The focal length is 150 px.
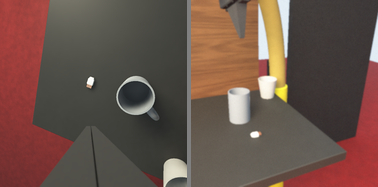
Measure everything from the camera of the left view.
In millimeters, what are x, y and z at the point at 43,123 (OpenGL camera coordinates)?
(-166, -99, -473)

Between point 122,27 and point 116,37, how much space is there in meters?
0.025

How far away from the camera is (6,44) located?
156.0cm

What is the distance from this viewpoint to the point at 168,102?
1.175 ft

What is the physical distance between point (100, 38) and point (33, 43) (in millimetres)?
1313

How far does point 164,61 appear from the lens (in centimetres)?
34.6

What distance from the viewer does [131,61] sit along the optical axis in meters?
0.365

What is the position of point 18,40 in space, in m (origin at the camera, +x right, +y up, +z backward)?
(-0.804, 0.566, -1.508)

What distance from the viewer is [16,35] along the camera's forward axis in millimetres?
1507

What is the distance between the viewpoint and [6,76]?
1638mm

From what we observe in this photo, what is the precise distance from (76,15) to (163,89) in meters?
0.291

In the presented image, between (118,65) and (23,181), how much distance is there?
85.19 inches

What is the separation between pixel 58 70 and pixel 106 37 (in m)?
0.164

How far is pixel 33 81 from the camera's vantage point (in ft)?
5.057

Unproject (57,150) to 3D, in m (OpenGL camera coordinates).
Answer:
(-0.400, -0.635, -1.606)

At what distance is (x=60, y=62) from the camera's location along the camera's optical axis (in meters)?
0.419

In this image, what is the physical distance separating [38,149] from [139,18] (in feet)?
5.719

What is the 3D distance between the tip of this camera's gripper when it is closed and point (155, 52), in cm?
29.4

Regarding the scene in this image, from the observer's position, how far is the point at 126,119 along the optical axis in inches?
15.47
